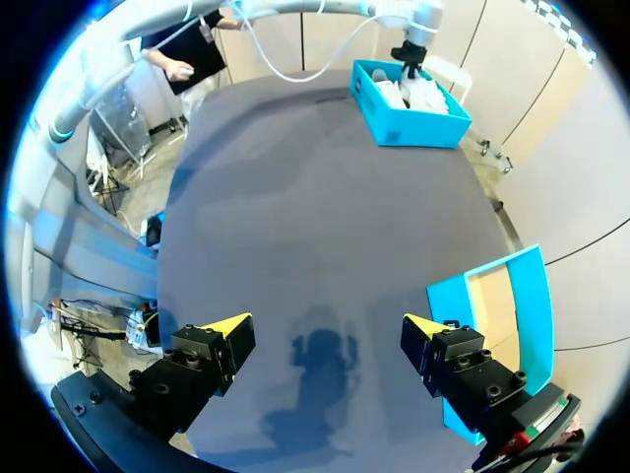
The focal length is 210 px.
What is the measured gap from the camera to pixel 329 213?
1.528 ft

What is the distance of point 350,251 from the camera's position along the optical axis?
17.22 inches

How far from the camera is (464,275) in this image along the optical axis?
28.3 centimetres

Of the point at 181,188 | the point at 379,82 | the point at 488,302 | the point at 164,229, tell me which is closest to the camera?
the point at 488,302

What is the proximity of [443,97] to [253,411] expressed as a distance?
3.448 feet

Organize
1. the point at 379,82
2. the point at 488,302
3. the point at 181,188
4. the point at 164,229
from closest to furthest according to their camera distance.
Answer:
the point at 488,302 < the point at 164,229 < the point at 181,188 < the point at 379,82

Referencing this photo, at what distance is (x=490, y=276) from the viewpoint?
42.0 centimetres

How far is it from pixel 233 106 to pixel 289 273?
687mm

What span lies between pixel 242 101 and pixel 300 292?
0.755 meters

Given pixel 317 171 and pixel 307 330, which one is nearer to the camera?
pixel 307 330

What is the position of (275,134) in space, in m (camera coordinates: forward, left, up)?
(0.554, 0.163, 0.327)

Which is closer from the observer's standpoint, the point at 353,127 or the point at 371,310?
the point at 371,310

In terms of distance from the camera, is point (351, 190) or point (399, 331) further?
point (351, 190)

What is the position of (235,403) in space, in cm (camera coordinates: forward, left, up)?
(31.1, 20.0, -34.6)

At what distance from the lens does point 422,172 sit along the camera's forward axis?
522 millimetres

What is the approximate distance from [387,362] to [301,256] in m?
0.285

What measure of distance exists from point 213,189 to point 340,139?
1.259 ft

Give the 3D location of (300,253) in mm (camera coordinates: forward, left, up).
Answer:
(432, 59, -24)

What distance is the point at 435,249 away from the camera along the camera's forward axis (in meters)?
0.445

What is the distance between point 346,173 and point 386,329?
37.8 cm

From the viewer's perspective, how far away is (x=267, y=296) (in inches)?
15.72

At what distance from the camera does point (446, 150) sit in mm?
567

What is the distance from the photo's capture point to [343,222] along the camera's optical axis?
46.0 centimetres
